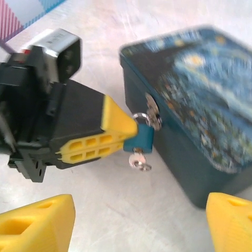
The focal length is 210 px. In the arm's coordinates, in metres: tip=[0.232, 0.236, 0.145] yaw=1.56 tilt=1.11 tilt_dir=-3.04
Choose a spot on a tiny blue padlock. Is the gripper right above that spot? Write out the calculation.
Tiny blue padlock: at (142, 141)
Where the gripper would land: (170, 243)
Offset right in the picture ≈ -0.009 m
Offset up in the picture ≈ 0.067 m
Picture right, in the arm's axes = (cos(yaw), sin(yaw)) = (cos(1.56), sin(1.56)) = (0.011, 1.000)
Picture up, in the arm's axes = (-sin(yaw), cos(yaw)) = (-1.000, 0.011)
Move = offset right · picture right + offset up · picture up = -0.009 · (0.011, 1.000) + 0.067 · (-1.000, 0.011) = (-0.067, -0.008) m
Goal = tip + move = (0.232, 0.236) + (-0.067, -0.008) = (0.165, 0.228) m
Length of the move = √((-0.067)² + (-0.008)²) = 0.067 m
Lined up (within 0.02 m)? 0.067 ≥ 0.02, so no
